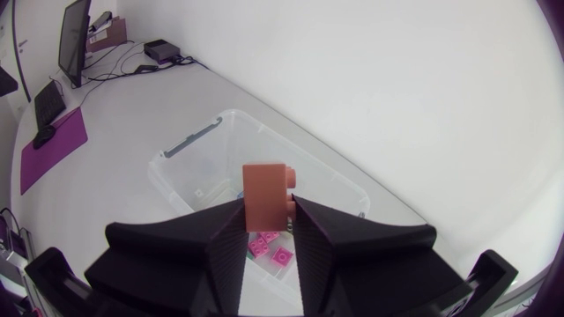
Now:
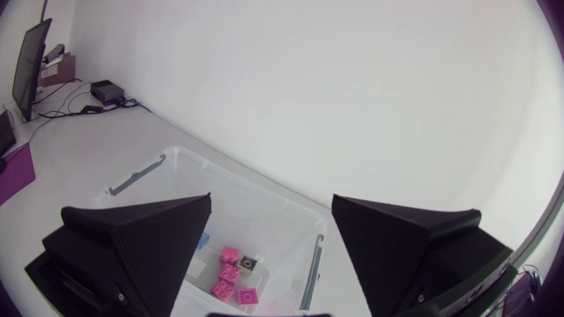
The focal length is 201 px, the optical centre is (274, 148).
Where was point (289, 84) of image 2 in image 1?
[350, 50]
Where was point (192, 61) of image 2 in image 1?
[250, 21]
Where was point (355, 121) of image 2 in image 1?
[414, 99]
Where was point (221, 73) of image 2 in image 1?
[280, 34]
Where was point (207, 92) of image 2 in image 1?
[266, 52]
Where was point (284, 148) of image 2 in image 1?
[341, 114]
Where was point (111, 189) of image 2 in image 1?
[166, 152]
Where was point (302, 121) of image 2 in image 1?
[361, 90]
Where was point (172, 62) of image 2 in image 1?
[228, 22]
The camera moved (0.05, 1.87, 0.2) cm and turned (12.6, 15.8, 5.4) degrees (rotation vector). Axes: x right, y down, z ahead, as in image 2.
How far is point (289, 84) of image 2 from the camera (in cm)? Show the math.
Match in image 1: (350, 50)
Lens distortion: too large to triangulate
Estimated depth ~ 50.8 cm
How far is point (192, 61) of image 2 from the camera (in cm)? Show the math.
Match in image 1: (250, 21)
Lens distortion: too large to triangulate
Estimated depth ~ 59.0 cm
